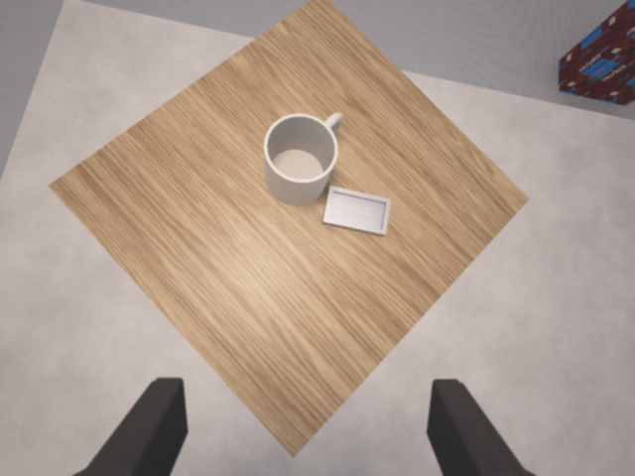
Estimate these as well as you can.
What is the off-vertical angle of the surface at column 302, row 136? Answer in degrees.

0

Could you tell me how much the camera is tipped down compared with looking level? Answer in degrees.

76

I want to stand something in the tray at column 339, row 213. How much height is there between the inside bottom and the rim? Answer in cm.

0.8

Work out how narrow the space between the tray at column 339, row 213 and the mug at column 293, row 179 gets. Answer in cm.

0.5

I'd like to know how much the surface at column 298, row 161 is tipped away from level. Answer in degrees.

0

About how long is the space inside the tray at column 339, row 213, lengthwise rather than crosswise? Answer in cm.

6.6

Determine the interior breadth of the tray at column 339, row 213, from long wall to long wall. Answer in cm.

3.5

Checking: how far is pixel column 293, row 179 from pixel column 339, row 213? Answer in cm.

9.8

